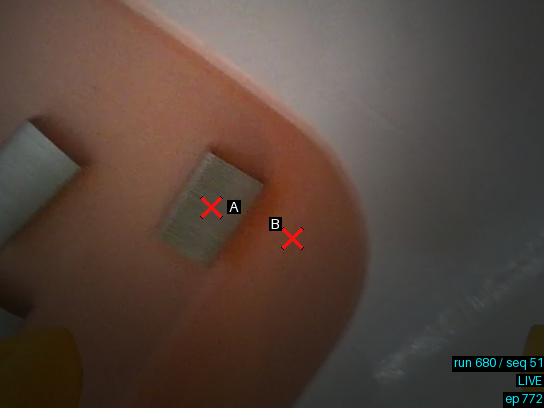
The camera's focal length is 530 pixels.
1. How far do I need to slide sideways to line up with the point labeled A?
1.7 cm to the left
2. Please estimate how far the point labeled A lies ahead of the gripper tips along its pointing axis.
roughly 1.8 cm
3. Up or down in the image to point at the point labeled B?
up
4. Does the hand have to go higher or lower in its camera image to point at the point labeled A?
up
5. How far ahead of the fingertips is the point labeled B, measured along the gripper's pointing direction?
roughly 2.0 cm
